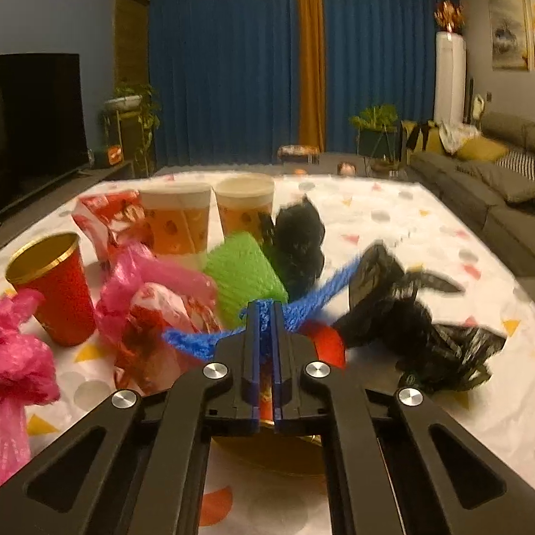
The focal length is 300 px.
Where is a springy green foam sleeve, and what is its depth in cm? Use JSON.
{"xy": [239, 267], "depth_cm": 25.2}
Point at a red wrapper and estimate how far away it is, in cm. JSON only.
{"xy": [114, 222], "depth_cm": 27.6}
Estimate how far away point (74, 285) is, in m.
0.201
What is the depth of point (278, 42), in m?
2.680
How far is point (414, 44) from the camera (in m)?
2.494
